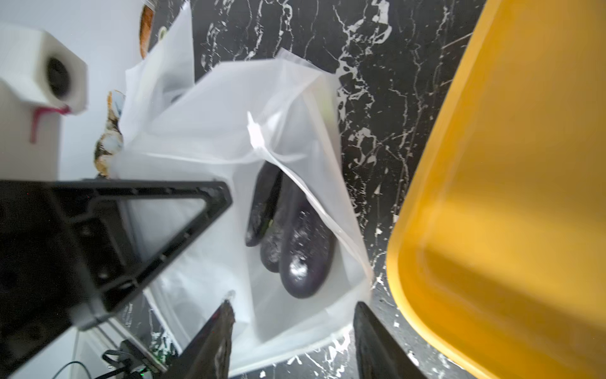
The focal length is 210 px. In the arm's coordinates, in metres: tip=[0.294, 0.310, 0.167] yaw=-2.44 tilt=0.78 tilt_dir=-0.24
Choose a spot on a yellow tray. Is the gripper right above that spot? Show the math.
Yellow tray: pixel (497, 248)
Where the gripper would land: (367, 262)
Error right in the image ≈ 0.107 m
Error up in the image ≈ 0.020 m
Image right, in the arm's axes = (cos(yaw), sin(yaw)) = (cos(-2.44), sin(-2.44)) = (-0.764, -0.645)
Image up, in the arm's axes = (-sin(yaw), cos(yaw)) = (0.645, -0.764)
Move = error right · image right + error up · image up = 0.107 · (-0.764, -0.645) + 0.020 · (0.645, -0.764) = (-0.069, -0.084) m
Goal = tip + move = (0.294, 0.310) + (-0.069, -0.084) = (0.225, 0.226) m
Length of the move = √((-0.069)² + (-0.084)²) = 0.109 m
Lined up (within 0.02 m)? 0.109 ≥ 0.02, so no
